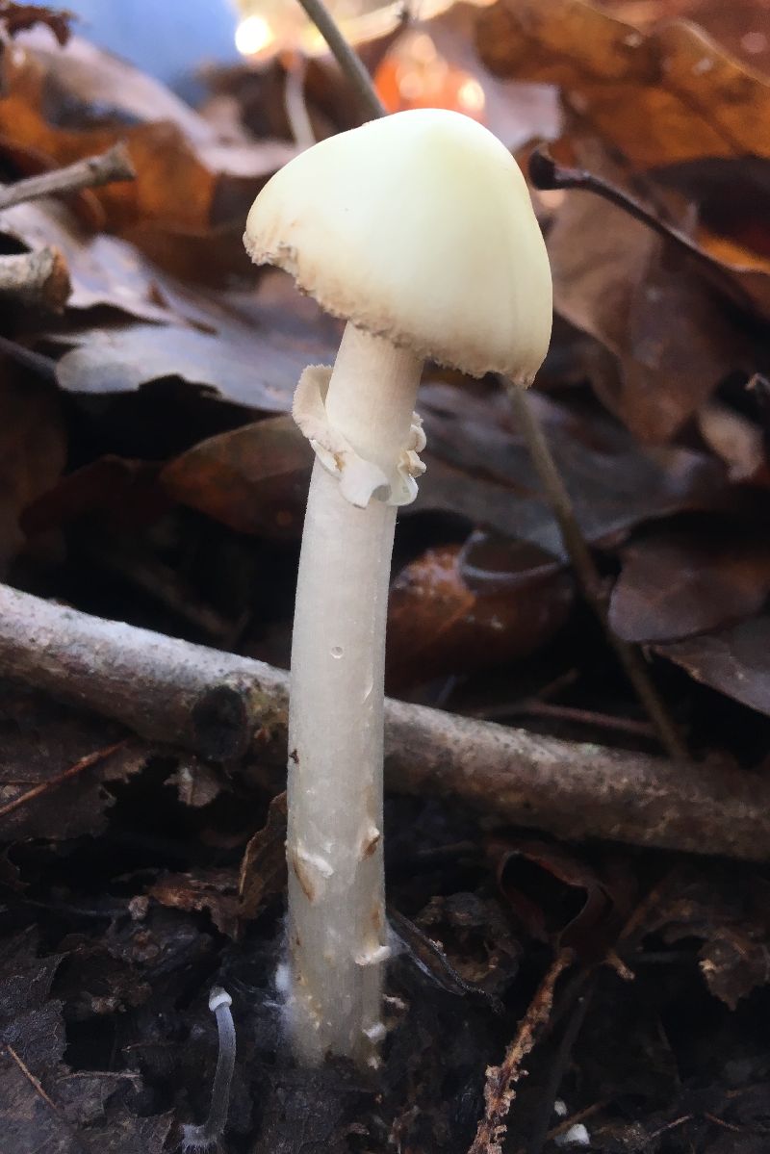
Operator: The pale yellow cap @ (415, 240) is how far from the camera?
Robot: Approximately 0.11 metres.
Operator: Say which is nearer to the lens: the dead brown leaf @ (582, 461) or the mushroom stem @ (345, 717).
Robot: The mushroom stem.
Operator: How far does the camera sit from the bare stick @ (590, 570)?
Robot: Approximately 0.17 metres.
